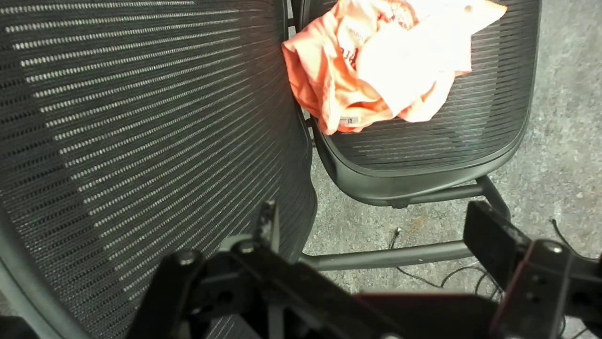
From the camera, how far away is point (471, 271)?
56.10 inches

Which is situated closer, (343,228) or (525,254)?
(525,254)

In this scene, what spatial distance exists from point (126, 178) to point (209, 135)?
108 mm

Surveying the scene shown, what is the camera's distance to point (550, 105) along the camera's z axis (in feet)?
3.708

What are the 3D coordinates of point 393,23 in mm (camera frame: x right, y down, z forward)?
(159, -260, 607)

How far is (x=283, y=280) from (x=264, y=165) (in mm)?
398

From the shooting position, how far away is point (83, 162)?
9.98 inches

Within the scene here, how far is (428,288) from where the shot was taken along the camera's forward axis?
148.8 centimetres

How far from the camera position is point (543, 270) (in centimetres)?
9.6

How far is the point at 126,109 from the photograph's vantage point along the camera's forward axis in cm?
27.8

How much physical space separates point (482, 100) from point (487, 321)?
2.278ft

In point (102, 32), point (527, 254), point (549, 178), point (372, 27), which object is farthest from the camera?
point (549, 178)

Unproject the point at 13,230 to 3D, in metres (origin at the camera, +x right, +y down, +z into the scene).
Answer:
(-0.184, 0.037, 0.219)

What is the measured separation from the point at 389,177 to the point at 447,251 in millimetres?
223

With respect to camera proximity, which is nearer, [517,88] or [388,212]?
[517,88]

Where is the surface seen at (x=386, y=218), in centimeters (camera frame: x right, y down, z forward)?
(32.7, 18.5, 134.9)

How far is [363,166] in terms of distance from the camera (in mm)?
741

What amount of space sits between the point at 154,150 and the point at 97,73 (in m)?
0.079

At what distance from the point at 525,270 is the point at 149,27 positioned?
0.999ft

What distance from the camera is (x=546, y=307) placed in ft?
0.268

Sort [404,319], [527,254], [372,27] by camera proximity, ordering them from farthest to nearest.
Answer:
1. [372,27]
2. [527,254]
3. [404,319]

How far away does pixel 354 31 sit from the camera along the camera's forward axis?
2.043 feet

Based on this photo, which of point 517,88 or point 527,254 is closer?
point 527,254
